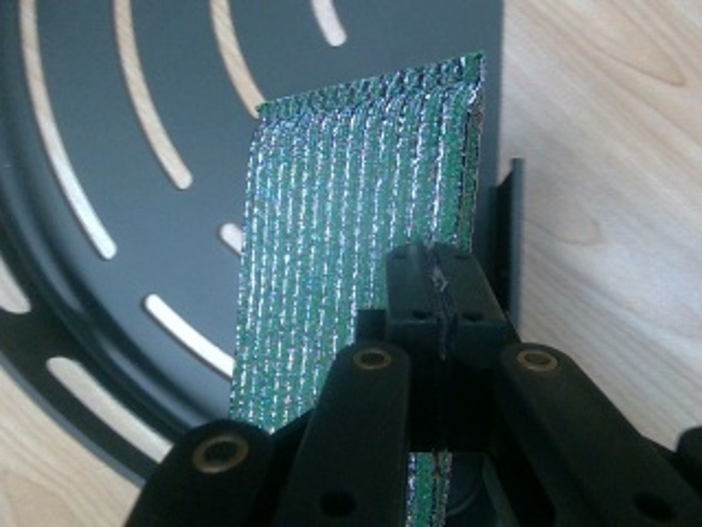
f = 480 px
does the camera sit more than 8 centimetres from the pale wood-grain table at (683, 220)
Yes.
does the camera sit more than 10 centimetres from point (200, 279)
Yes.
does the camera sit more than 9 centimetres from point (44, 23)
Yes.
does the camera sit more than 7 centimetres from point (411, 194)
Yes.
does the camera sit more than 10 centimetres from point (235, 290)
Yes.
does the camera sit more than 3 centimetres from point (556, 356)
Yes.
